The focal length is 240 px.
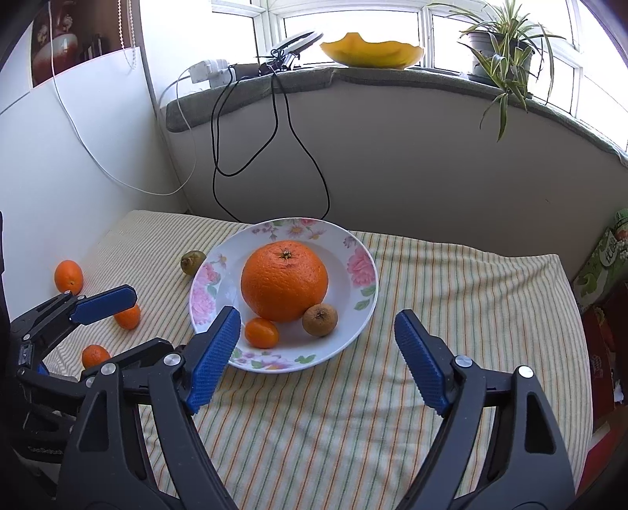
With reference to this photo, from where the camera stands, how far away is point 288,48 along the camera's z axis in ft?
1.74

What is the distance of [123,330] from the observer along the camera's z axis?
215 mm

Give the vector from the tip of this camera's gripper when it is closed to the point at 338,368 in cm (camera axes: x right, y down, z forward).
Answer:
(1.8, 6.1, 5.0)

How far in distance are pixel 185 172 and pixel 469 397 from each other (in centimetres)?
67.5

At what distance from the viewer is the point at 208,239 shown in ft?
1.05

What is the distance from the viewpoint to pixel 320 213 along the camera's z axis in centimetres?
52.1

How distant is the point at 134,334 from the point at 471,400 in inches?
12.17

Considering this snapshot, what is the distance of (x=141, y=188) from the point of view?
47.0 cm

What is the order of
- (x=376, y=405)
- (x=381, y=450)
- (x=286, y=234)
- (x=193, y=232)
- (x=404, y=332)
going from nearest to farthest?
(x=404, y=332) < (x=381, y=450) < (x=376, y=405) < (x=286, y=234) < (x=193, y=232)

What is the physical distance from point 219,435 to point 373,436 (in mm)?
119

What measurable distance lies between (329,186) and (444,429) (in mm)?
462

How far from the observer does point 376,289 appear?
195 millimetres

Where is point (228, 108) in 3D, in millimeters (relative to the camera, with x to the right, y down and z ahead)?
(-171, -274, 398)

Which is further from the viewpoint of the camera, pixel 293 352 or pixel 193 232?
pixel 193 232

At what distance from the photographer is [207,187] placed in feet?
1.84

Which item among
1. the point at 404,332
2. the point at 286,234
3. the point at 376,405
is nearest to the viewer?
the point at 404,332

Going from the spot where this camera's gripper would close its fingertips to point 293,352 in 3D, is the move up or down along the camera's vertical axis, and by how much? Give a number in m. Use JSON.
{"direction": "down", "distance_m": 0.044}

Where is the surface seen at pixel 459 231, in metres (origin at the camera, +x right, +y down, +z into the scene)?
(0.300, -0.034, 0.443)

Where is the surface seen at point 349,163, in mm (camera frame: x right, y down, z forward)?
(63, -156, 426)

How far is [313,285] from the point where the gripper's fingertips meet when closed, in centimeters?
5.9

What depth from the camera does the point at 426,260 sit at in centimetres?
24.7

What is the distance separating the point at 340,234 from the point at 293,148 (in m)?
0.26

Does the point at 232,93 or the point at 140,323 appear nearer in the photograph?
the point at 140,323

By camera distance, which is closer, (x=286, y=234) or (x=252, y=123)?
(x=286, y=234)

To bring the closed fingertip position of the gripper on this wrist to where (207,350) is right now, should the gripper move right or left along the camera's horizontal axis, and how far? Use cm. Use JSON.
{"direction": "left", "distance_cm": 4.1}

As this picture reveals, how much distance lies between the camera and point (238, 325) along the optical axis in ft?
0.36

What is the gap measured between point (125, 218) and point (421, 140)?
0.62 m
